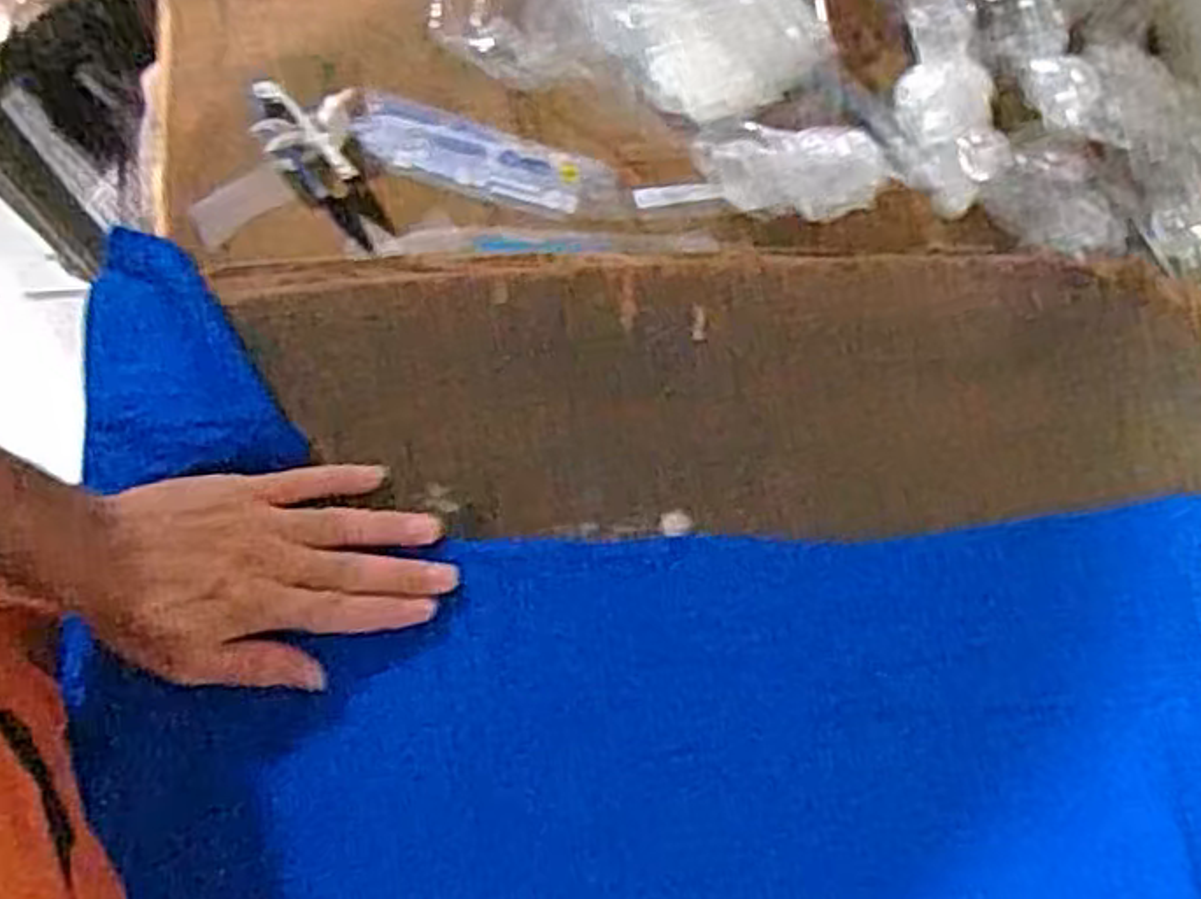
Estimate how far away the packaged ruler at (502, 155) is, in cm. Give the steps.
Opposite edges: (348, 120), (622, 208)
Physical size ≈ 17.1 cm
Apparent size = √((622 - 348)² + (208 - 120)²) = 288 px
Focal length ≈ 1180 px
Distance = focal length × physical size / apparent size = 1180 × 17.1 / 288 = 70.1 cm
